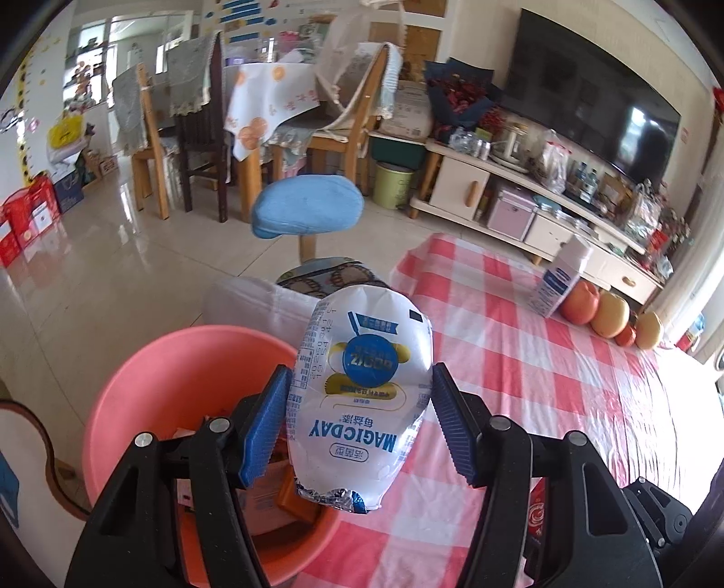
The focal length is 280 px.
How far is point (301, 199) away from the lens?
54.4cm

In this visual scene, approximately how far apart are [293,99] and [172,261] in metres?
0.869

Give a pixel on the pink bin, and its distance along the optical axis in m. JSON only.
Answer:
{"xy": [150, 385], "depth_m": 0.185}

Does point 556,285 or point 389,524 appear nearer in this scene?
point 389,524

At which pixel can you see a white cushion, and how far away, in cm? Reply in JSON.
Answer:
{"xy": [254, 303], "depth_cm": 30.0}

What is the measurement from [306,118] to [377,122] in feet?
1.421

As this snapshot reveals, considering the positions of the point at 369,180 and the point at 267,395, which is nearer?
the point at 267,395

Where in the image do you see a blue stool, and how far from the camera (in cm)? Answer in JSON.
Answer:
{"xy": [308, 213], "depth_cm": 55.7}

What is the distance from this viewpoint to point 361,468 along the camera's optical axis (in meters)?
0.088

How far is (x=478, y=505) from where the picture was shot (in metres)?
0.177

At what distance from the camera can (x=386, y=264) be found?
1164 millimetres

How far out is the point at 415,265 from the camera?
0.569 metres

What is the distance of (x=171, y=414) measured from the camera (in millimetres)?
218

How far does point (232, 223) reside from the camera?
1.228m

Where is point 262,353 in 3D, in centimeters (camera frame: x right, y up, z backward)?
(-8.4, -4.5, -21.5)

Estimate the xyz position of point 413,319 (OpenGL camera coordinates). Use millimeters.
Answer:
(20, -8, -114)

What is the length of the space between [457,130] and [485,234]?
62.2 cm

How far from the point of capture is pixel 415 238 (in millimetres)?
1340

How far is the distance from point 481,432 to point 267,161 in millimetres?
1484
